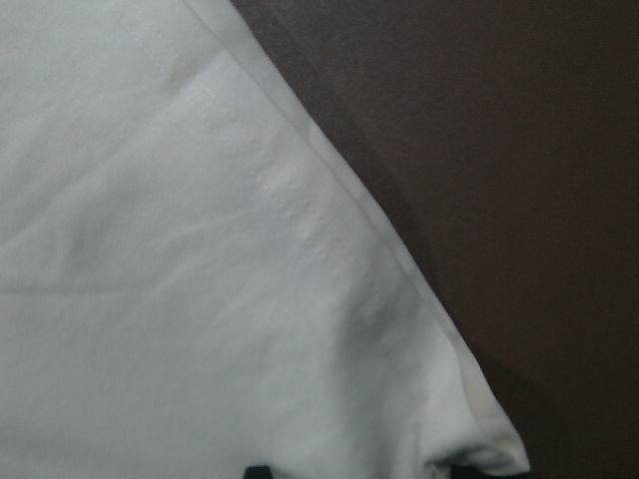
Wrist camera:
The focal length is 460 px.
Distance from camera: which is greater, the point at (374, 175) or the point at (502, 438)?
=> the point at (374, 175)
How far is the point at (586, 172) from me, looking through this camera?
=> 14.2 cm
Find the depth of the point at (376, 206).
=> 14.4 cm
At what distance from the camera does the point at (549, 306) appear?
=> 14.1 cm
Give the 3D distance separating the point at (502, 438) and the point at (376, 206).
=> 7.4 cm
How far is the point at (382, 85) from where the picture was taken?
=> 14.6 cm
